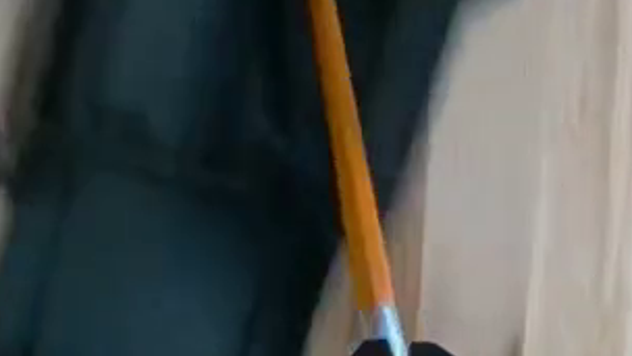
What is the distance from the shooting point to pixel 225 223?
9.50 inches

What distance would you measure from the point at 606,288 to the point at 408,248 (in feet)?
0.27

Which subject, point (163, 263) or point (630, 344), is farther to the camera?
point (630, 344)

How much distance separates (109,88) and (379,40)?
3.77 inches

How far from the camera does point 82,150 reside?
235mm

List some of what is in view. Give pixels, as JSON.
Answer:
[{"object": "orange pencil", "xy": [339, 107]}]

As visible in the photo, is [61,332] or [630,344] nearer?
[61,332]

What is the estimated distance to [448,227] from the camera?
25.2 cm

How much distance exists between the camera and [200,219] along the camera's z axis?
0.788 ft

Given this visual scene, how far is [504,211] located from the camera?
0.25 metres

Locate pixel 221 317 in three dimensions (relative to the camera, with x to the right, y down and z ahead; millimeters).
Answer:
(-34, 51, 242)

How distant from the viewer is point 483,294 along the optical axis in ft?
0.83

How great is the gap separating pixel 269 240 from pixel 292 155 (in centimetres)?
3.2

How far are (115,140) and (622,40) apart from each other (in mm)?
191

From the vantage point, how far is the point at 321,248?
0.25m

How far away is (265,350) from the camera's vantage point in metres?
0.24

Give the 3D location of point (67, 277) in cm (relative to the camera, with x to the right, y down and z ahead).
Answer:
(-8.7, 3.5, 23.5)
